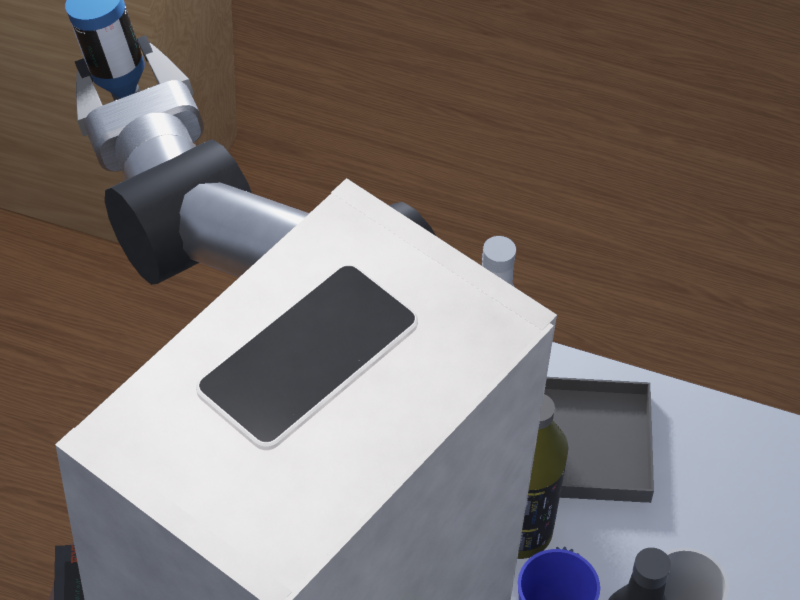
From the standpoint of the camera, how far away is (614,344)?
325.8cm

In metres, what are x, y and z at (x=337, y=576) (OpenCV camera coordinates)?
(-0.041, 0.179, 1.328)

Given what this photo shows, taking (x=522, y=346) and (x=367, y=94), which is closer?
(x=522, y=346)

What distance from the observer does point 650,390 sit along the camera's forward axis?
204.8 centimetres

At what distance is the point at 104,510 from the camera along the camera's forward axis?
4.464 feet

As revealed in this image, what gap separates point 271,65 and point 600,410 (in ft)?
5.508

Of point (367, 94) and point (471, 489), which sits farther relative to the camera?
point (367, 94)

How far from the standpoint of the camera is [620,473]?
6.596ft

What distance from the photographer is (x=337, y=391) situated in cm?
136.6

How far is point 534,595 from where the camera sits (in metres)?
1.887

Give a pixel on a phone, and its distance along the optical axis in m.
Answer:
(306, 357), 1.380 m

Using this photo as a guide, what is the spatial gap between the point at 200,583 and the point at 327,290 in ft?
0.732

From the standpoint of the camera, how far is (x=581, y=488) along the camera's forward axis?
198.0 centimetres

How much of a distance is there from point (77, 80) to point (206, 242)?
32.2cm

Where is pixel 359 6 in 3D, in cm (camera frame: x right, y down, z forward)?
(-7.3, -52.8, 368.4)

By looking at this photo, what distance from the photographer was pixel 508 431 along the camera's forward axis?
1.463 meters

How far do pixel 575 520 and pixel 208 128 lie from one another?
4.916 feet

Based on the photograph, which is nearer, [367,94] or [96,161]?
[96,161]
